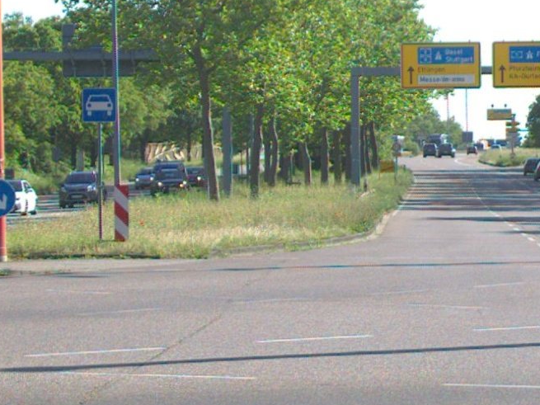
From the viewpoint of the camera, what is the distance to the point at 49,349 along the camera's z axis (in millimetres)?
24639

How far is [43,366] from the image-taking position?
73.5 ft

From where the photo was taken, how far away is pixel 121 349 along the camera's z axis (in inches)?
968

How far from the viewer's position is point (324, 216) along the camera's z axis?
2410 inches

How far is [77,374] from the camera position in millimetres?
21305

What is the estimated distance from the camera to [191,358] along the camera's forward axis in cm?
2330

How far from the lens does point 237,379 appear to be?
20.6 m
